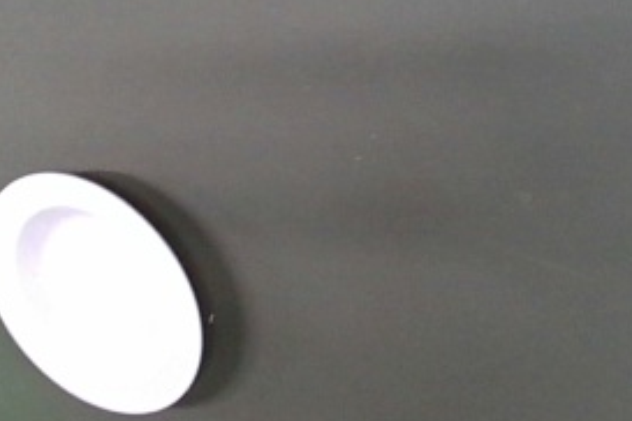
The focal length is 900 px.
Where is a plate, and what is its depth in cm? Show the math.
Pixel: (89, 290)
Edges: (3, 193), (182, 396)
Size in pixels = √((182 − 3)² + (396 − 193)²) = 271 px
Actual size ≈ 21.8 cm
Depth = focal length × actual size / size in pixels = 900 × 21.8 / 271 = 72.4 cm
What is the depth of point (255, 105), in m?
0.611
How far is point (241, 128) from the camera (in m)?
0.624
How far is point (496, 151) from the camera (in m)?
0.540
